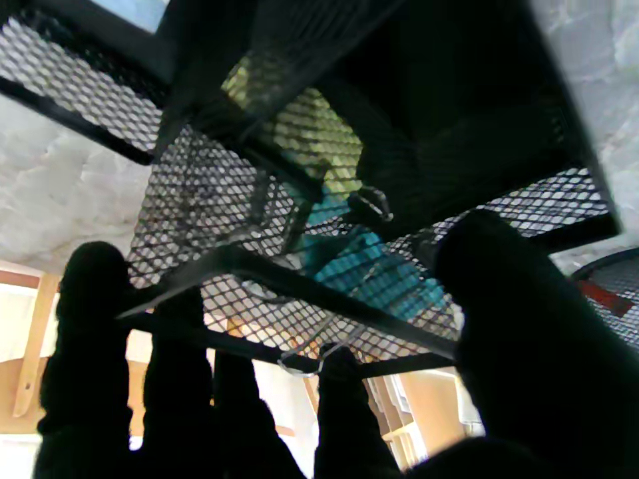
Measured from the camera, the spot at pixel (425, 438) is 51.2 centimeters away.
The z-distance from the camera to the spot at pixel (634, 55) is 14.3 centimeters.
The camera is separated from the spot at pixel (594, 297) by 29.7 centimeters.
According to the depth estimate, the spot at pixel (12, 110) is 14.1 centimeters from the camera.
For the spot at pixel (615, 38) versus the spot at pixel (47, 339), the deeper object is the spot at pixel (47, 339).
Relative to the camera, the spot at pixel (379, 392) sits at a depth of 49.1 centimeters.
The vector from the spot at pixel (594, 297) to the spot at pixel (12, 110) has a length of 38.4 centimeters.
